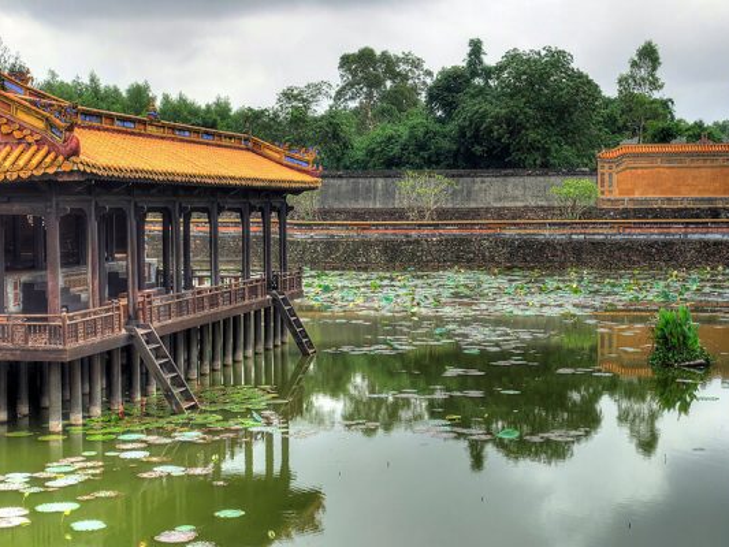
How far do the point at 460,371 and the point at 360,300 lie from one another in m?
13.5

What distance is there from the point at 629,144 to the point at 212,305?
39.2 meters

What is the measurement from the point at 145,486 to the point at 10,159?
5.34m

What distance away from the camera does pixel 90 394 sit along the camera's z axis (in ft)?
59.7

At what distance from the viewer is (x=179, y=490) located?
1491 centimetres

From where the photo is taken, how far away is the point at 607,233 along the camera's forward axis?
160 ft

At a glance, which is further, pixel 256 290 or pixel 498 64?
pixel 498 64

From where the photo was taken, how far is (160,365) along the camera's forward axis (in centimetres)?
1875

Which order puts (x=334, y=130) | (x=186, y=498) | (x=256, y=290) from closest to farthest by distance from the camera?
(x=186, y=498)
(x=256, y=290)
(x=334, y=130)

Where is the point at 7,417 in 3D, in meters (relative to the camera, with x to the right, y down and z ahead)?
(-5.75, 2.32, 18.07)

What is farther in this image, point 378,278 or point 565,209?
point 565,209

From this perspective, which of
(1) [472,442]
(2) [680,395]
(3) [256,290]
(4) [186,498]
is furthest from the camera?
(3) [256,290]

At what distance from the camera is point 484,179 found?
59902 millimetres

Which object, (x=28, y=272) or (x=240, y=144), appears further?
(x=240, y=144)

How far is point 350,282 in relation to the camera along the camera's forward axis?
43.8 m

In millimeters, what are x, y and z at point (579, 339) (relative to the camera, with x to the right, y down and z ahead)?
(5423, 1675, 28340)

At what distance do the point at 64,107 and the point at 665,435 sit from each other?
35.5ft

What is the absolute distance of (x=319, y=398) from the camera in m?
21.3

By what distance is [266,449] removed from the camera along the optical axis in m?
17.2

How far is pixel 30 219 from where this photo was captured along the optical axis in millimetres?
23895

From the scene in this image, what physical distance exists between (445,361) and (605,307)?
11638 mm

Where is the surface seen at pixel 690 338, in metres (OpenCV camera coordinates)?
(7.05, 1.41, 24.29)

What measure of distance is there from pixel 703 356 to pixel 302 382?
872 centimetres
